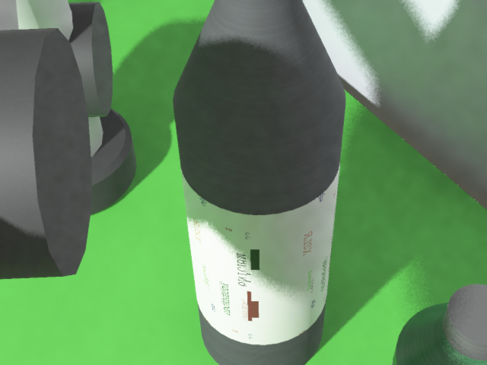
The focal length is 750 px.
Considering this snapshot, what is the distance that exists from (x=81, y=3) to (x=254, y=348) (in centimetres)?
23.9

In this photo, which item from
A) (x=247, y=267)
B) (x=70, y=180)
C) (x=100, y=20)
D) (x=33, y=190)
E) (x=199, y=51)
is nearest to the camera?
(x=33, y=190)

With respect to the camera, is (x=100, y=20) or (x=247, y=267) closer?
(x=247, y=267)

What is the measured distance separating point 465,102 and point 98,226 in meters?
0.27

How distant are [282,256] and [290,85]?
95 millimetres

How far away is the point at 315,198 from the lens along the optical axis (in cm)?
33.4

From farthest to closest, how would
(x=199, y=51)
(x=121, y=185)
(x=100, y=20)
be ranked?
(x=121, y=185), (x=100, y=20), (x=199, y=51)

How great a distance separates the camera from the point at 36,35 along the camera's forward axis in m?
0.20

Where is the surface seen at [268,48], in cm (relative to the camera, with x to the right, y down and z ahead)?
(0.9, -5.1, 28.4)

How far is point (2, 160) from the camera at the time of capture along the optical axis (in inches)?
7.24

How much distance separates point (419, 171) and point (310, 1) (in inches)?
7.36

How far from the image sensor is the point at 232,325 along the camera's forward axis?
40.1 cm

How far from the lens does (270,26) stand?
28.1 centimetres

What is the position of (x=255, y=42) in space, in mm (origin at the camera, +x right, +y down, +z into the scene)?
(4, -53, 283)

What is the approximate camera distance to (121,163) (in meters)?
0.52

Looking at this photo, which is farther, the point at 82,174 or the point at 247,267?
the point at 247,267

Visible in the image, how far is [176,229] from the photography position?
51.8cm

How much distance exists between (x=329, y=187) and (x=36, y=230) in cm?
17.6

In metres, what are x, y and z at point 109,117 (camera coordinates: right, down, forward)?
(-0.098, -0.048, 0.546)

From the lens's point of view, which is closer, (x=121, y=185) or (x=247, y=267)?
(x=247, y=267)

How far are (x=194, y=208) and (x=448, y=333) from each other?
126 mm

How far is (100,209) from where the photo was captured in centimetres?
52.5

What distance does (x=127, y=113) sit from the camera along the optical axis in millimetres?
601
